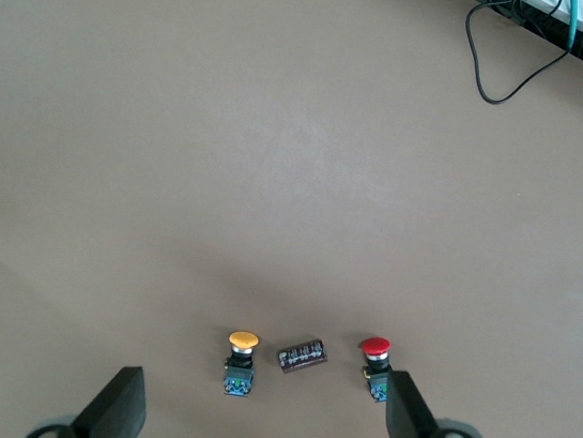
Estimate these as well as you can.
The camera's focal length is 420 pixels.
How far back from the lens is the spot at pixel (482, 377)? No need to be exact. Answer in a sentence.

The distance from the camera to the spot at pixel (482, 377) is 57 centimetres.

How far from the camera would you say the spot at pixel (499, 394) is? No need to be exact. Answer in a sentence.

The distance between the lens and the spot at pixel (499, 394) is 57 centimetres.

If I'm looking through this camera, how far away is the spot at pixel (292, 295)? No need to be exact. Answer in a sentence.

Judging by eye, the spot at pixel (292, 295) is 57 centimetres from the camera.

